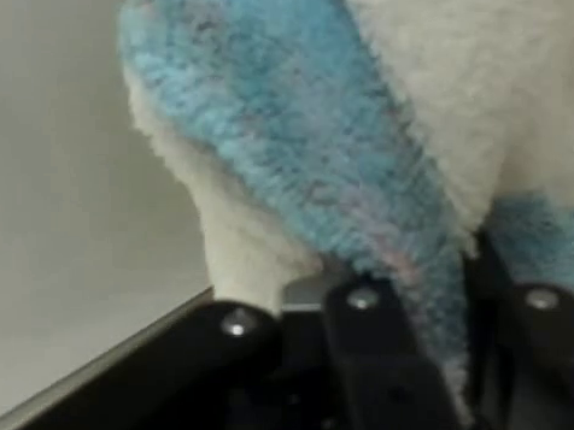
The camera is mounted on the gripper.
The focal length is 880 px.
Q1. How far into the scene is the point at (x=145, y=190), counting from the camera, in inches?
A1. 61in

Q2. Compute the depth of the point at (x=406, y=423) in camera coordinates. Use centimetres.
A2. 10cm

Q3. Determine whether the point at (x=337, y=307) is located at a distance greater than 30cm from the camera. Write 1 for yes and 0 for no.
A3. 0

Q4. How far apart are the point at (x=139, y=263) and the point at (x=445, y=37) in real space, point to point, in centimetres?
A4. 143cm

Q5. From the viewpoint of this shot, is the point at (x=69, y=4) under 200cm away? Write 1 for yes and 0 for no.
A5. 1

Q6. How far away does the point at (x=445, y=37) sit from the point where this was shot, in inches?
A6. 5in

